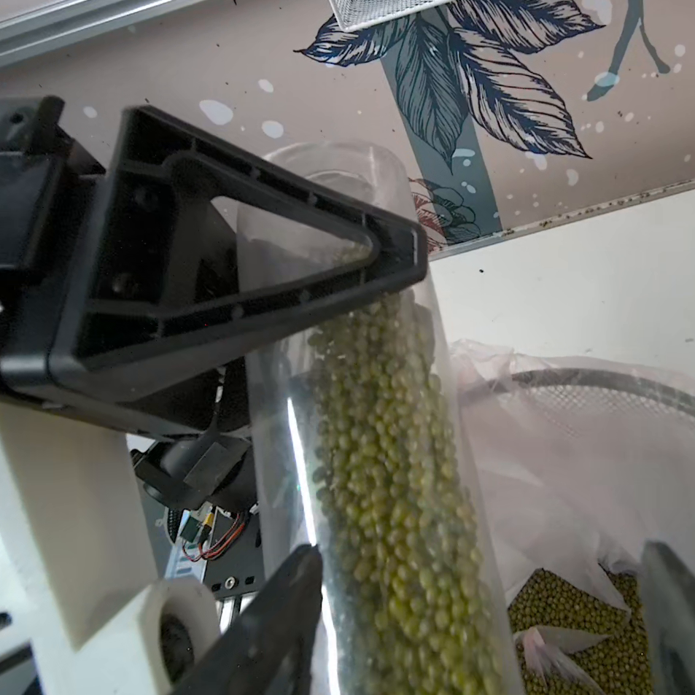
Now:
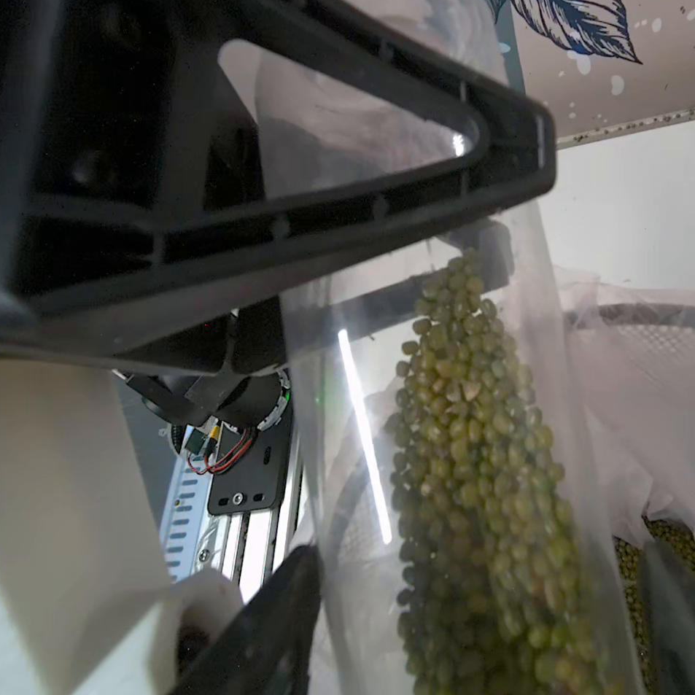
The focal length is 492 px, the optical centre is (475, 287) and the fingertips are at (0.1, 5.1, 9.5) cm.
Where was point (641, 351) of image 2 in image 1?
[549, 408]
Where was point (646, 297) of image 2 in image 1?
[552, 364]
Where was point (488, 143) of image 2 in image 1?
[379, 251]
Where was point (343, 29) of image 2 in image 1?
[283, 188]
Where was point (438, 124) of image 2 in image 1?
[349, 240]
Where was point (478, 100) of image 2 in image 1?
[373, 224]
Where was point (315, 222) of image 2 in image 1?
[261, 308]
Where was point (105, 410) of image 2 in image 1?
[121, 463]
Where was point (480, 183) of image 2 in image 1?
[373, 276]
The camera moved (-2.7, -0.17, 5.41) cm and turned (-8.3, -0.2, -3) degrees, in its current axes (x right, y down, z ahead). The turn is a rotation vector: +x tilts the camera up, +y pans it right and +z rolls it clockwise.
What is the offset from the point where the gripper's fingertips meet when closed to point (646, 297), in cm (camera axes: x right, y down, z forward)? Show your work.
Match in image 1: (552, 364)
Lens distortion: small
Without the rotation = (552, 364) rotated by (8.3, 0.2, 3) degrees = (551, 296)
Shift in x = 551 - 646 = -95 px
Pixels from centre = 551 - 475 = 76 px
Depth = (focal length × move right - pixels from centre × move ahead) / shift = (492 × (-2.7) - 76 × 5.41) / (-95) = (-1328.4 - 411.16) / (-95) = -1739.56 / (-95) = 18.3 cm
Right of the camera = (x - centre x) × depth / focal length = (646 - 475) × 18.3 / 492 = 6.4 cm
Down from the camera = (y - centre y) × depth / focal length = (297 - 287) × 18.3 / 492 = 0.4 cm
From the fingertips = (right, down, depth) - fingertips = (6.4, 0.4, 18.3) - (0.1, 5.1, 9.5) = (6.3, -4.7, 8.8) cm
Between the fingers? no
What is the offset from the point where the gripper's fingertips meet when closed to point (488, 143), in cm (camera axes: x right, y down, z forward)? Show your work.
Match in image 1: (379, 251)
Lens distortion: small
Without the rotation = (379, 251) rotated by (8.3, 0.2, 3) degrees = (383, 173)
Shift in x = 383 - 488 = -105 px
Pixels from centre = 383 - 475 = -92 px
Depth = (focal length × move right - pixels from centre × move ahead) / shift = (492 × (-2.7) - (-92) × 5.41) / (-105) = (-1328.4 - (-497.72)) / (-105) = -830.68 / (-105) = 7.9 cm
Right of the camera = (x - centre x) × depth / focal length = (488 - 475) × 7.9 / 492 = 0.2 cm
Down from the camera = (y - centre y) × depth / focal length = (143 - 287) × 7.9 / 492 = -2.3 cm
From the fingertips = (right, down, depth) - fingertips = (0.2, -2.3, 7.9) - (0.1, 5.1, 9.5) = (0.1, -7.4, -1.6) cm
Between the fingers? no
